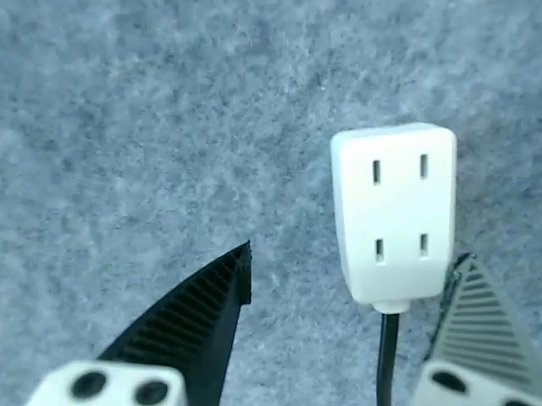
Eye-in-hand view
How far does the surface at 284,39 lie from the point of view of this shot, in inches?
It's about 4 inches away.
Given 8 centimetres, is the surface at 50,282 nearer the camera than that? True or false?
False.
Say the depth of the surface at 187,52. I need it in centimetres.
Its depth is about 10 centimetres.
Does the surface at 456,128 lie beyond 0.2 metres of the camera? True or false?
False.
